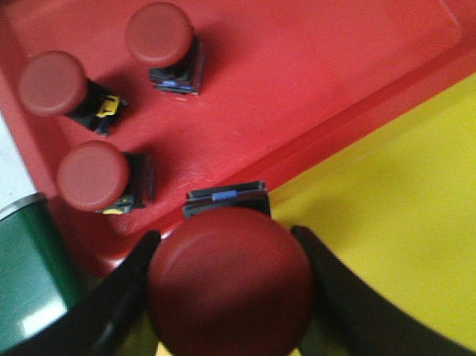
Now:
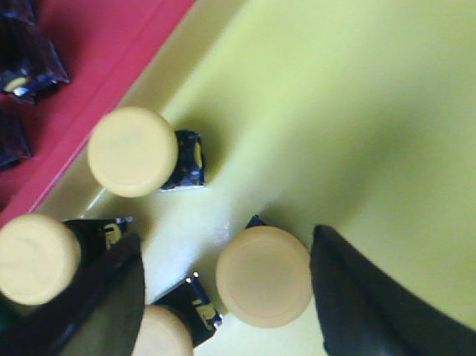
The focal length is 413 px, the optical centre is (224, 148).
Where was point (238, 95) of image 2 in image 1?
[345, 221]
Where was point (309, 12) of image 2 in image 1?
[429, 177]
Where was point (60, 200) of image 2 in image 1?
hidden
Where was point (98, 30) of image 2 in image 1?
[248, 119]
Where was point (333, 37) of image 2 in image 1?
[441, 206]
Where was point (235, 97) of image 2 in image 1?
[342, 222]
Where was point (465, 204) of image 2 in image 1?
out of view
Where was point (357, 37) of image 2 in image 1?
[461, 215]
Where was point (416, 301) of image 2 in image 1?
on the gripper
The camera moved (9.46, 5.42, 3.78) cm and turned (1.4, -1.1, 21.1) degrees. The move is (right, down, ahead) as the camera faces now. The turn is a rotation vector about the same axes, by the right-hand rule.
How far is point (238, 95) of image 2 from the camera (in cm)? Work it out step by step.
In image 1: (345, 221)
Lens distortion: small
With the camera's turn undone = (345, 221) rotated by (-1.4, 1.1, -21.1) degrees = (374, 181)
Shift in x = 374 - 238 = 136 px
Pixels from centre = 374 - 224 = 150 px
Depth = (focal length · move right - pixels from centre · move ahead) / shift = (413 · 9.46 - 150 · 3.78) / 136 = (3906.98 - 567) / 136 = 3339.98 / 136 = 24.6 cm
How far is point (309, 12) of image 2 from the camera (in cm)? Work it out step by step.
In image 1: (429, 177)
Lens distortion: small
With the camera's turn undone = (429, 177) rotated by (-1.4, 1.1, -21.1) degrees = (437, 109)
Shift in x = 437 - 309 = 128 px
Pixels from centre = 437 - 224 = 213 px
Depth = (focal length · move right - pixels from centre · move ahead) / shift = (413 · 9.46 - 213 · 3.78) / 128 = (3906.98 - 805.14) / 128 = 3101.84 / 128 = 24.2 cm
